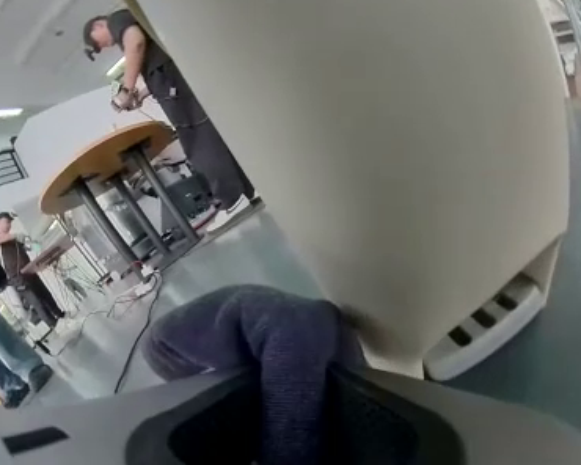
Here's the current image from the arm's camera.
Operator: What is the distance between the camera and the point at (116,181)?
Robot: Approximately 1504 millimeters.
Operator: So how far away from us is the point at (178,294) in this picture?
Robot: It's about 741 millimeters away.
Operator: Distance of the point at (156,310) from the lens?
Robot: 718 millimeters or so.
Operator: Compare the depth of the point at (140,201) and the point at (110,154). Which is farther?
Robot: The point at (140,201) is more distant.
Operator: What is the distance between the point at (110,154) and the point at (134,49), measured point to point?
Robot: I'd say 589 millimeters.
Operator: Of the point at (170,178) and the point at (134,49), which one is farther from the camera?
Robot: That's the point at (170,178).
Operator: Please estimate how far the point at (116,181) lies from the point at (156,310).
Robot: Roughly 1305 millimeters.
